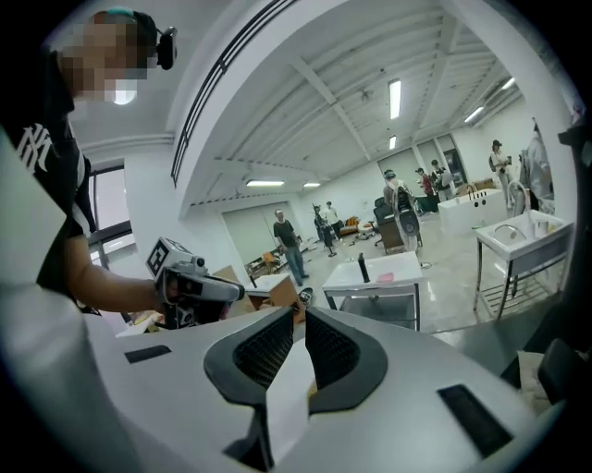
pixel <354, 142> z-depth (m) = 3.1
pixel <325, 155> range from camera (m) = 3.4
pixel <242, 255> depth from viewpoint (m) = 4.1
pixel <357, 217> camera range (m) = 5.3
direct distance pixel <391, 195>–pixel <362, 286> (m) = 2.0
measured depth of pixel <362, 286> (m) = 0.8
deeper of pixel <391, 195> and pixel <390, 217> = pixel <390, 217>
